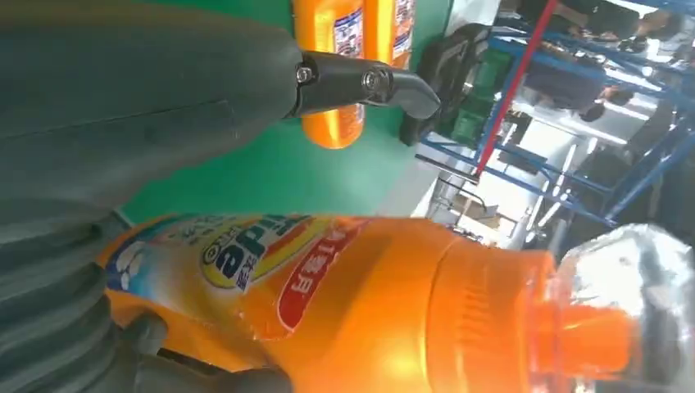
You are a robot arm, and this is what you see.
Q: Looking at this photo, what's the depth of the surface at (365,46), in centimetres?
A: About 45.4 centimetres
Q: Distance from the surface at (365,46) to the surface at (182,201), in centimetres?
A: About 29.7 centimetres
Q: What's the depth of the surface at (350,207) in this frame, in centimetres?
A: About 78.5 centimetres
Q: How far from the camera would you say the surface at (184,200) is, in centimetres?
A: About 32.5 centimetres
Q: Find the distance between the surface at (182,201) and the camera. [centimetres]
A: About 32.3 centimetres
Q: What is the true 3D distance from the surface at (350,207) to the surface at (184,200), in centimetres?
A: About 48.4 centimetres
